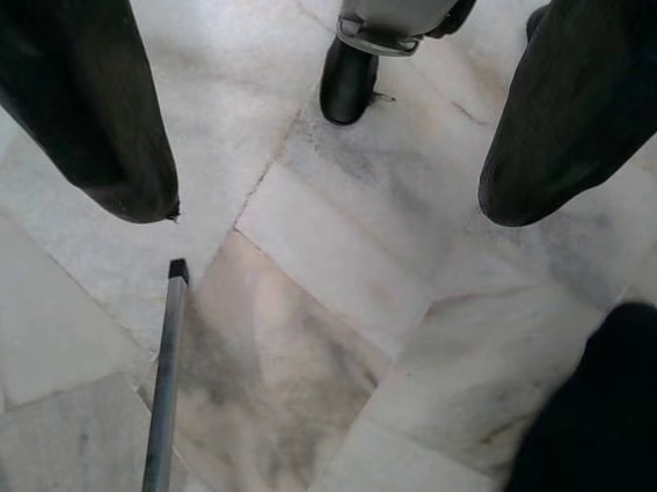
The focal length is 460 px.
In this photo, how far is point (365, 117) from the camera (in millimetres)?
620

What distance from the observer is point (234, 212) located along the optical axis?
63.0 cm

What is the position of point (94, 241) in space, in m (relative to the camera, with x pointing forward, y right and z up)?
(0.631, -0.323, 0.006)

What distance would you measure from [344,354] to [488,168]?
1.916ft

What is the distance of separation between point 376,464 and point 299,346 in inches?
8.45

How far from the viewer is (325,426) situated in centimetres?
67.2

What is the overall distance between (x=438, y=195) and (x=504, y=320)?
0.201 meters

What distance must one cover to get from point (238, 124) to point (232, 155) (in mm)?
42

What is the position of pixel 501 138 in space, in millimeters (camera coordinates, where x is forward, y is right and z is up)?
(92, 34, 21)

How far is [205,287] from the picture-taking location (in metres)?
0.641

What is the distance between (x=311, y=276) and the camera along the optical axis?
0.644 metres

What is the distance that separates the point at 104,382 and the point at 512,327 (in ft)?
1.928

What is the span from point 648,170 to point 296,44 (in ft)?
1.642

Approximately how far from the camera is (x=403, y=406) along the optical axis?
2.201 feet

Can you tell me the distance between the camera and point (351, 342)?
65.6 cm

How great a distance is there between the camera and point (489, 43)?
61.3 centimetres

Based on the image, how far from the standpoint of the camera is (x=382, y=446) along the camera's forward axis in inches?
26.69

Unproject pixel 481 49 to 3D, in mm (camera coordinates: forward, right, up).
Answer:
(614, 199, 257)
